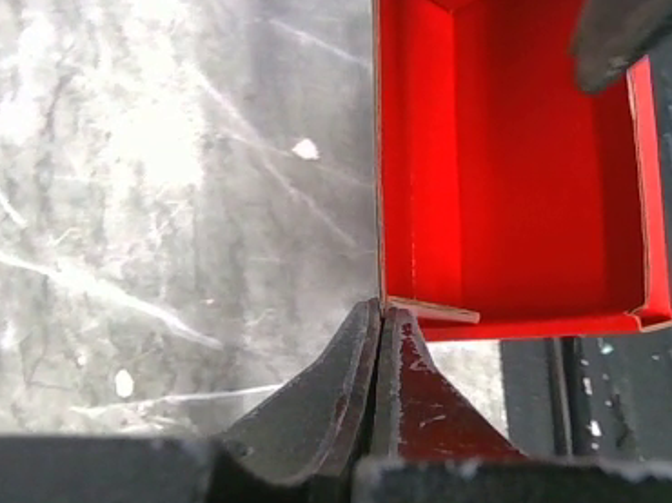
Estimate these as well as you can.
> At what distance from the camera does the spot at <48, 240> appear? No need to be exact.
It's 25 cm away.
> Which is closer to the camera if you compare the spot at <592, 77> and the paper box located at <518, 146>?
It looks like the spot at <592, 77> is nearer.
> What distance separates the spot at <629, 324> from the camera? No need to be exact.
About 18 cm.
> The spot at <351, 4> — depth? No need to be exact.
Looks like 30 cm.
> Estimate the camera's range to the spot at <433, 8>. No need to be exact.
It's 25 cm away.
